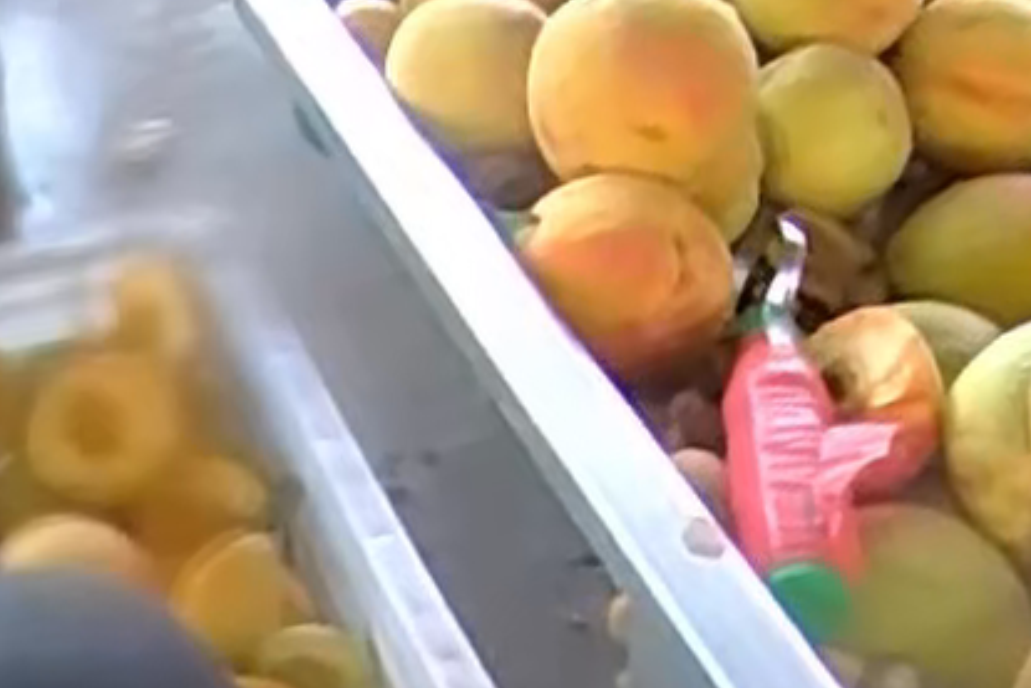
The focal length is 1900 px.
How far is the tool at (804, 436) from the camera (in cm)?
45.5
